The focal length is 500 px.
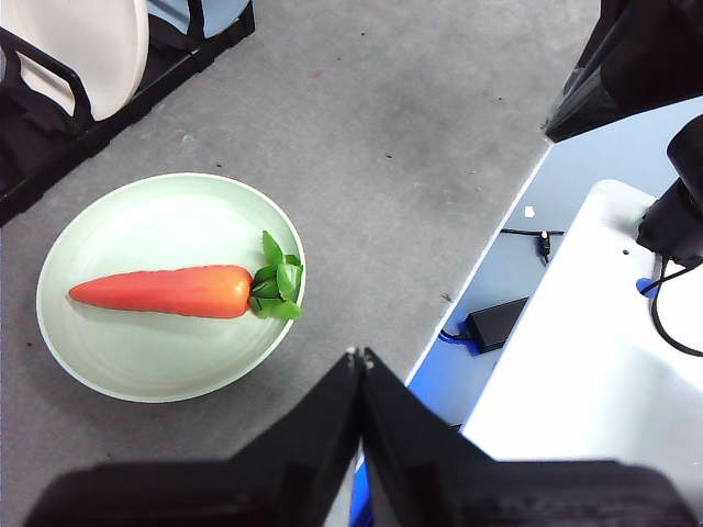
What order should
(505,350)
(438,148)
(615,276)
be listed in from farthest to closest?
1. (438,148)
2. (615,276)
3. (505,350)

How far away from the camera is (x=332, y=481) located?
8.8cm

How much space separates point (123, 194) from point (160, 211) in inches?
1.25

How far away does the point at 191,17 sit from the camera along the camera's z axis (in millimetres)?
512

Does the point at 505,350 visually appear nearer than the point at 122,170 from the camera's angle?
Yes

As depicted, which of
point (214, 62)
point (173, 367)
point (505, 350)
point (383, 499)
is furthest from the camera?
point (214, 62)

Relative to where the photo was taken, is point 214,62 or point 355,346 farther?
point 214,62

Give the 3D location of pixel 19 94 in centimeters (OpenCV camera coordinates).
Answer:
(-32.1, -16.0, 47.1)

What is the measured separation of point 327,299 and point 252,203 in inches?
4.12

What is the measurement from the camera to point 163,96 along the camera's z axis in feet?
1.673

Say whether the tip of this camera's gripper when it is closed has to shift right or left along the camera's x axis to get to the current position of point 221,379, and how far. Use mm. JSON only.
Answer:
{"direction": "left", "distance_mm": 99}

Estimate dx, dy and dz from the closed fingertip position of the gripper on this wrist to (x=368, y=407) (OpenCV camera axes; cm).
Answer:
(0.2, 0.3, -2.8)

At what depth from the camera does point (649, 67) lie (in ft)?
0.754

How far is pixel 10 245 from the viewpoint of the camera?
1.403 feet

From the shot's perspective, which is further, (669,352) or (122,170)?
(122,170)

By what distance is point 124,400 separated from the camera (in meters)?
0.343

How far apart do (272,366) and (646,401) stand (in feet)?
0.961

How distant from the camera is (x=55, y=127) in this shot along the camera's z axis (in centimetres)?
46.6

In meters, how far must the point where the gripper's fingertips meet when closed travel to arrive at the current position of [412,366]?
0.267

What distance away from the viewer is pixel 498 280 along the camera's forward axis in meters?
1.277

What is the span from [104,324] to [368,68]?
376 mm

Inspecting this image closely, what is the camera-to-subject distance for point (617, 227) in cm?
47.3

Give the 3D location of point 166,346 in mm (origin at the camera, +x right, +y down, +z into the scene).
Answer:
(-149, 63, 385)

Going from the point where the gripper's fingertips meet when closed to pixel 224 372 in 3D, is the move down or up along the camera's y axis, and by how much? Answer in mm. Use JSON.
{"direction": "down", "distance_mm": 54}

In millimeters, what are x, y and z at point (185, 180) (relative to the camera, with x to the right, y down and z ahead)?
(-152, -73, 436)

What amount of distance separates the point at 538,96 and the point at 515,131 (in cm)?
6.6

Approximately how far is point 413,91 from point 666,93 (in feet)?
1.117
